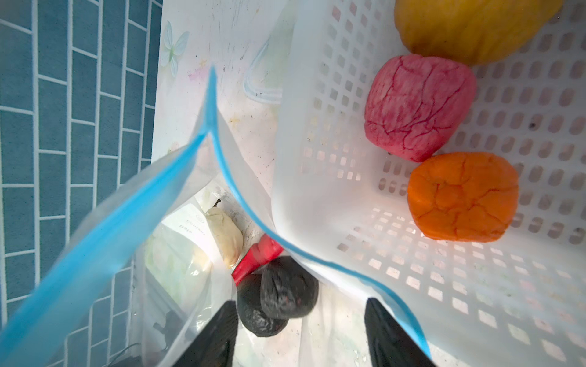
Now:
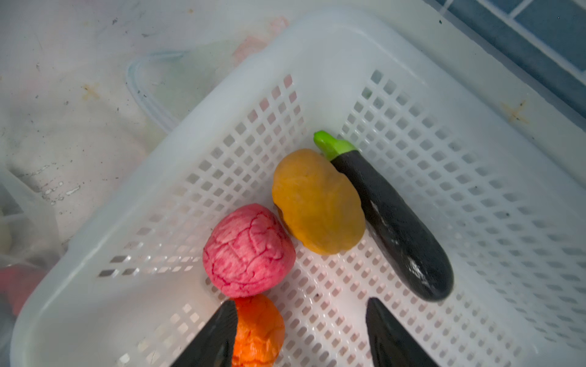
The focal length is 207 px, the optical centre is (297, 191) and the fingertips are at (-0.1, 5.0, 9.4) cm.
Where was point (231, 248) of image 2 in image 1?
[393, 94]
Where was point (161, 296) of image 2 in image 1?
[349, 200]
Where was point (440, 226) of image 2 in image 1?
out of view
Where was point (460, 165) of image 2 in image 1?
out of view
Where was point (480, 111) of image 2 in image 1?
out of view
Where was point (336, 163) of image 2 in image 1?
out of view
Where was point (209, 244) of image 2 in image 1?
[370, 113]
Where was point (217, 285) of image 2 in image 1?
[396, 148]
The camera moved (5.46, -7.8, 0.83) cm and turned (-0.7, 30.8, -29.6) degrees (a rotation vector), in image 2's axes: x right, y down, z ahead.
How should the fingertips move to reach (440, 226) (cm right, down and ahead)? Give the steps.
In image 1: out of view, so can't triangulate
Estimated depth ≈ 17.7 cm
Right of the camera ≈ 12.2 cm
Down from the camera ≈ 2.7 cm
From the fingertips = (right, down, depth) − fingertips = (12.2, 2.7, 17.7) − (-0.1, 5.0, 9.4) = (12.3, -2.3, 8.3) cm
If I closed now, would that point be between the fingertips? no
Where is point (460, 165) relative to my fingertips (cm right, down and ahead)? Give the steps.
In image 1: out of view, so can't triangulate
Estimated depth ≈ 13.1 cm
Right of the camera = (x − centre x) × depth / focal length = (460 − 297) × 13.1 / 207 = 10.3 cm
Down from the camera = (y − centre y) × depth / focal length = (165 − 191) × 13.1 / 207 = -1.6 cm
From the fingertips = (right, down, depth) − fingertips = (10.3, -1.6, 13.1) − (-0.1, 5.0, 9.4) = (10.4, -6.6, 3.7) cm
If I closed now, would that point be between the fingertips? no
